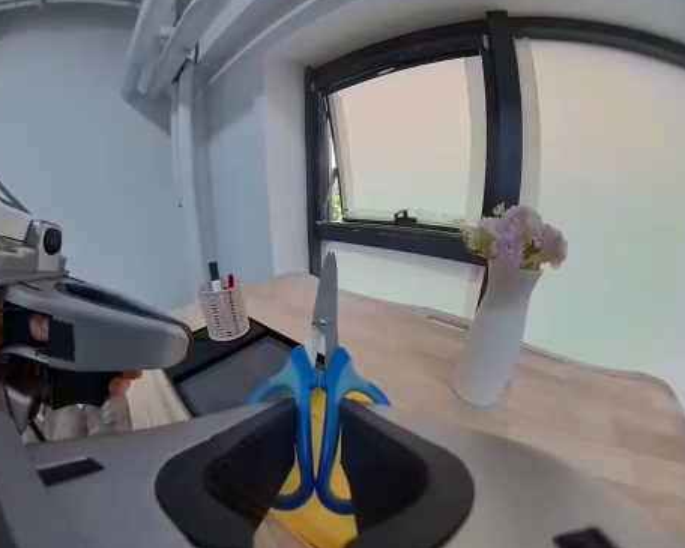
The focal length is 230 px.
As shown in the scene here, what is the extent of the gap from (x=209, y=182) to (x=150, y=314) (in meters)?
1.67

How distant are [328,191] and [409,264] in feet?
2.03

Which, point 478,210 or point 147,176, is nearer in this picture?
point 478,210

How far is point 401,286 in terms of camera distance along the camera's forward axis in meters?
1.10

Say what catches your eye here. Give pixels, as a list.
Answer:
- scissors [322, 371]

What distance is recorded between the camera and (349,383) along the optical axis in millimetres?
108

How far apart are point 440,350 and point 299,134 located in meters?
1.17

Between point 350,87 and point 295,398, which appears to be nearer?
point 295,398

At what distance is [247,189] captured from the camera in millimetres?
1116

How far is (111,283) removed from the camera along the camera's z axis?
1128 millimetres

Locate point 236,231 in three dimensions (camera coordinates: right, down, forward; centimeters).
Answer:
(-63.6, -26.3, 127.7)

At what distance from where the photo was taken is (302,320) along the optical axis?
1.981 ft

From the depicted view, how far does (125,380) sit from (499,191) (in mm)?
957

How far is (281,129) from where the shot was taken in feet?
3.26

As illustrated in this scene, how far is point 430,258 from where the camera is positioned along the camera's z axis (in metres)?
0.97

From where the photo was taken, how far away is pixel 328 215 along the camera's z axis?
1.30 meters

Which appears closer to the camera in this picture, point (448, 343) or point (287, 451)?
point (287, 451)

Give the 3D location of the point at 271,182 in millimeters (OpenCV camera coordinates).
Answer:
(-331, -440, 1008)
